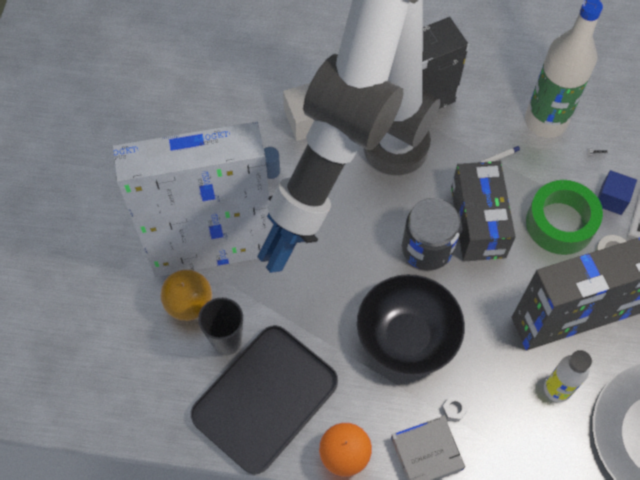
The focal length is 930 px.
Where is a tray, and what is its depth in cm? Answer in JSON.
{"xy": [264, 399], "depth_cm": 140.1}
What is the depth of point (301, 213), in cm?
119.4
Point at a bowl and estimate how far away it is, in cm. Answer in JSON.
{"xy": [410, 325], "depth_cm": 145.2}
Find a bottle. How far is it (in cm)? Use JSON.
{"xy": [564, 75], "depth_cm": 144.7}
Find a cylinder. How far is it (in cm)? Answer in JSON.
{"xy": [272, 162], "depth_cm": 152.0}
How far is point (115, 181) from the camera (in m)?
1.567
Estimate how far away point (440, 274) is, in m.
1.494
